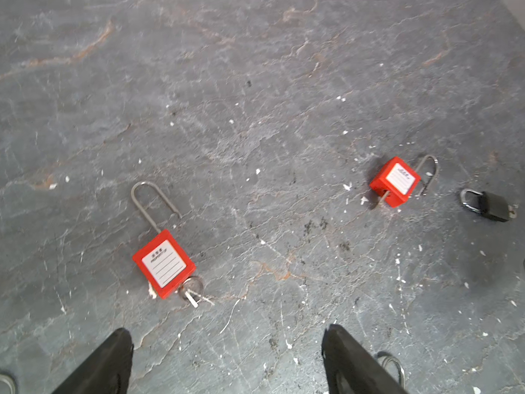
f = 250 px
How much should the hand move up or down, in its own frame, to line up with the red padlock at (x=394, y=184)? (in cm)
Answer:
Move the gripper 3.0 centimeters down.
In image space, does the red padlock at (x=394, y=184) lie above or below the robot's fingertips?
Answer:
The red padlock at (x=394, y=184) appears above the robot's fingertips in the frame.
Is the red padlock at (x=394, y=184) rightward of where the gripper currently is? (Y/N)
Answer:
Y
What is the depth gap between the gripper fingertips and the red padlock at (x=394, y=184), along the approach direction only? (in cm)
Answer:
20.9 centimeters along the approach axis.
